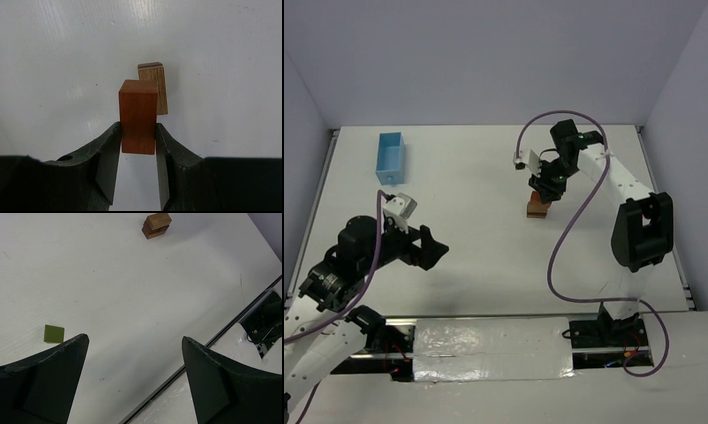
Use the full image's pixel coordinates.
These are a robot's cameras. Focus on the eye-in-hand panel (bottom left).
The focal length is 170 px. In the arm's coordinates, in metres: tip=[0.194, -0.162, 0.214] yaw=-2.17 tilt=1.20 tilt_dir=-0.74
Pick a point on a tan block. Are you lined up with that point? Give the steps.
Tan block: pixel (159, 220)
Where the gripper would land if lowered straight down: (103, 357)
Error right in the image ≈ 0.103 m
Error up in the image ≈ 0.317 m
Image right, in the arm's axes = (cos(yaw), sin(yaw)) = (cos(-2.17), sin(-2.17)) = (-0.564, -0.826)
Image up, in the arm's axes = (-sin(yaw), cos(yaw)) = (0.826, -0.564)
Move = error right × image right + error up × image up = 0.103 × (-0.564, -0.826) + 0.317 × (0.826, -0.564) = (0.204, -0.264) m
New position = tip + move = (0.194, -0.162) + (0.204, -0.264) = (0.398, -0.426) m
Distance to move = √(0.204² + (-0.264)²) = 0.334 m
Lined up (within 0.02 m)? 0.334 ≥ 0.02, so no
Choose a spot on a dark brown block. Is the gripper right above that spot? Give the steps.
Dark brown block: pixel (155, 232)
Where the gripper would land if lowered straight down: (103, 357)
Error right in the image ≈ 0.103 m
Error up in the image ≈ 0.308 m
Image right, in the arm's axes = (cos(yaw), sin(yaw)) = (cos(-2.17), sin(-2.17)) = (-0.564, -0.826)
Image up, in the arm's axes = (-sin(yaw), cos(yaw)) = (0.826, -0.564)
Move = error right × image right + error up × image up = 0.103 × (-0.564, -0.826) + 0.308 × (0.826, -0.564) = (0.196, -0.259) m
New position = tip + move = (0.194, -0.162) + (0.196, -0.259) = (0.390, -0.421) m
Distance to move = √(0.196² + (-0.259)²) = 0.325 m
Lined up (within 0.02 m)? 0.325 ≥ 0.02, so no
